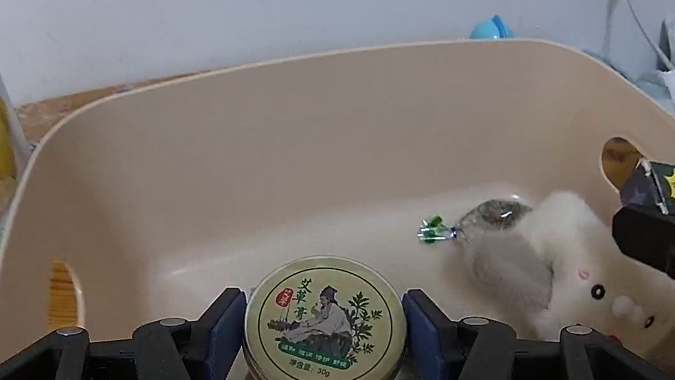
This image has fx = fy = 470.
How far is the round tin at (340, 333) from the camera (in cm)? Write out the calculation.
Actual span ~ 4.5 cm
Opposite edges: (245, 328), (405, 338)
Span in pixels = sqrt((405 - 245)**2 + (338 - 328)**2) = 160 px
Distance = focal length * actual span / span in pixels = 470 * 4.5 / 160 = 13.2 cm
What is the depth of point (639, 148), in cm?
21.8
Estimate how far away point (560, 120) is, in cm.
26.5
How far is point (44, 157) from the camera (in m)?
0.171
